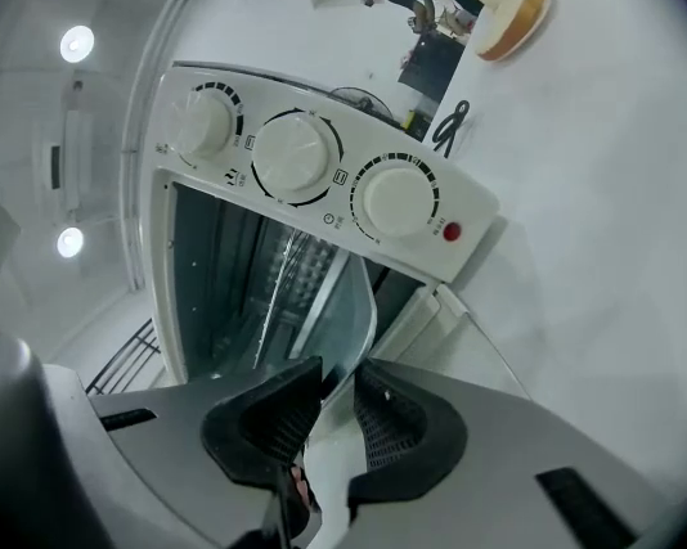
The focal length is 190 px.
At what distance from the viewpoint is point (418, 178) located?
95mm

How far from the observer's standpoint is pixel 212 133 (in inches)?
3.13

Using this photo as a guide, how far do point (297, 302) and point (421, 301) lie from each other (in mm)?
347

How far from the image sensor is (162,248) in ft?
0.415

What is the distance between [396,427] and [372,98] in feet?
9.765

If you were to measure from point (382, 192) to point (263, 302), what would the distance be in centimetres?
42.4

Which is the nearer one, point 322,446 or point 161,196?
point 161,196

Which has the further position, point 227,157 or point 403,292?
point 403,292

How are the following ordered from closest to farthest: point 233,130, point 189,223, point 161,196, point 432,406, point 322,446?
point 432,406 → point 233,130 → point 161,196 → point 189,223 → point 322,446

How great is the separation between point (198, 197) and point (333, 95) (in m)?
2.979

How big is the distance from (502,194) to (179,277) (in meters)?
0.303

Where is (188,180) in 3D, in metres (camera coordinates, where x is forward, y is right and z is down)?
(0.100, -0.103, -0.062)

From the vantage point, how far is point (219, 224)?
183 millimetres

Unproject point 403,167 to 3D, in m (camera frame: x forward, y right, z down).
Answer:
(0.096, 0.033, -0.058)

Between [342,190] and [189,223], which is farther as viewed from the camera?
[189,223]

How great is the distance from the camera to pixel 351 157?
94 mm

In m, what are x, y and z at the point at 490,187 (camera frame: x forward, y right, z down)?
(0.147, 0.138, -0.080)

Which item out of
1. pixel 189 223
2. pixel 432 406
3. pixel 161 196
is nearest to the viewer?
pixel 432 406

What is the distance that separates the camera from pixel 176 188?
110 millimetres

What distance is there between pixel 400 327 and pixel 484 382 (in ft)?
0.255

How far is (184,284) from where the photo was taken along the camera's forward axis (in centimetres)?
16.8

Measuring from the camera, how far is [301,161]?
0.088 metres

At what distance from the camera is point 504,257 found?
0.381 feet
